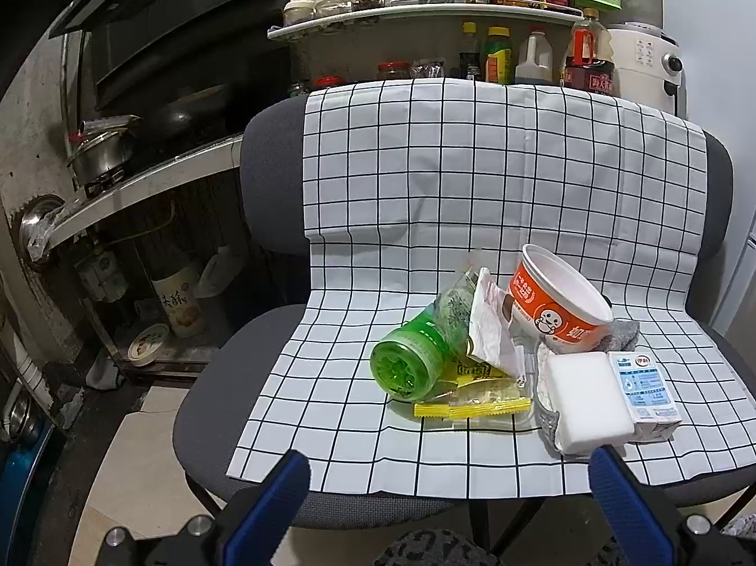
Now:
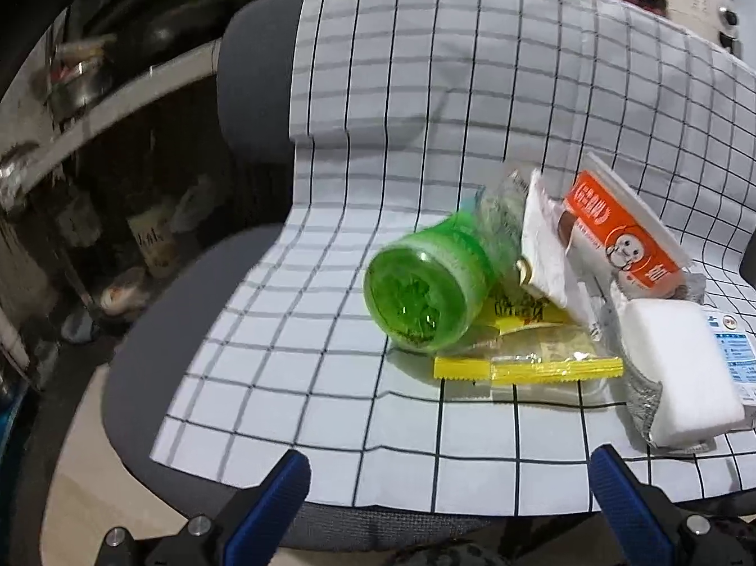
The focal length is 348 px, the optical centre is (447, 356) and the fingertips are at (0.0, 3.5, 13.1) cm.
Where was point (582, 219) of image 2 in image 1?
[517, 300]
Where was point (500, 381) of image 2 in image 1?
[457, 417]
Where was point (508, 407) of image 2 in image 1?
[464, 433]
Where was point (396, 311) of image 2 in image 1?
[390, 377]
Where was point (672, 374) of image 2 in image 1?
[570, 405]
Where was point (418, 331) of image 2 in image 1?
[404, 388]
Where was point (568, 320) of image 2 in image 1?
[504, 375]
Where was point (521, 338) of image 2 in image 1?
[472, 388]
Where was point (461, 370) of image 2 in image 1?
[431, 411]
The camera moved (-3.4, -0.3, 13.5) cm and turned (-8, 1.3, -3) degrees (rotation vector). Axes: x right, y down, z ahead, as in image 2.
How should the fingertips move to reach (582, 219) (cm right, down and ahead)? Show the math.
Match in image 1: (517, 300)
Lens distortion: too large to triangulate
Estimated depth: about 26.5 cm
Right of the camera: about 11.6 cm
Down from the camera: about -11.7 cm
From the fingertips = (right, down, depth) - fingertips = (11.6, -11.7, 26.5) - (0.0, 3.5, 13.1) = (11.6, -15.2, 13.4) cm
If I closed now, would that point be between the fingertips? no
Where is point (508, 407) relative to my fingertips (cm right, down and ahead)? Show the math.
Match in image 1: (464, 433)
Lens distortion: small
With the camera's turn undone = (464, 433) rotated by (8, -1.3, 3) degrees = (453, 384)
Disparity in x = 453 - 508 = -55 px
Pixels from centre = 453 - 447 = 6 px
Depth = (focal length * move right - pixels from centre * move ahead) / disparity = (348 * (-3.4) - 6 * 13.5) / (-55) = (-1183.2 - 81) / (-55) = -1264.2 / (-55) = 23.0 cm
Right of the camera: about 4.1 cm
Down from the camera: about 3.5 cm
From the fingertips = (right, down, depth) - fingertips = (4.1, 3.5, 23.0) - (0.0, 3.5, 13.1) = (4.1, 0.0, 9.9) cm
If I closed now, would that point be between the fingertips? no
